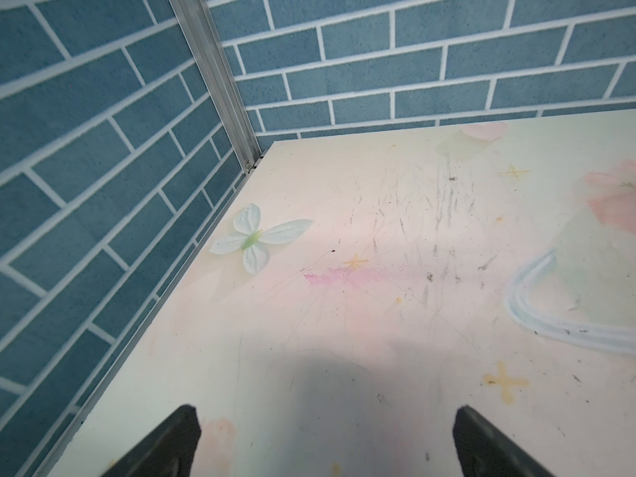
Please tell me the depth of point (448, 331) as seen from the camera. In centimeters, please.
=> Around 18.3 cm.
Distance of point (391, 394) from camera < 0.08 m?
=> No
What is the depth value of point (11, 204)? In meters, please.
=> It's 0.217 m away.
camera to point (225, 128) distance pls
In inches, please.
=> Roughly 17.5 in.
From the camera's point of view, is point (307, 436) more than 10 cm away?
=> Yes
